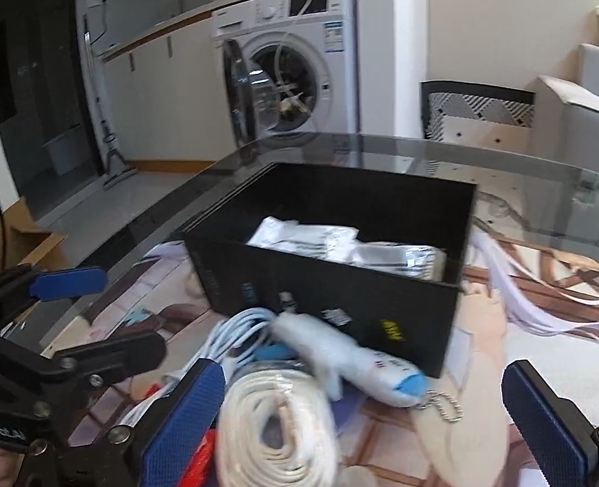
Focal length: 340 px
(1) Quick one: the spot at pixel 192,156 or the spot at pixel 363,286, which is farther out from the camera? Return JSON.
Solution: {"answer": "spot at pixel 192,156"}
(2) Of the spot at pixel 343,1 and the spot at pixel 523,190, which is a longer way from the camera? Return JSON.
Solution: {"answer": "spot at pixel 343,1"}
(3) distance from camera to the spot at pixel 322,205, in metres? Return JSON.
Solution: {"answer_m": 0.292}
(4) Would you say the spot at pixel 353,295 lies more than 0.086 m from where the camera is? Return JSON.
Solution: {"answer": true}
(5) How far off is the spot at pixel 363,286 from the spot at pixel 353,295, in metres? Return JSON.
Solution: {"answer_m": 0.009}
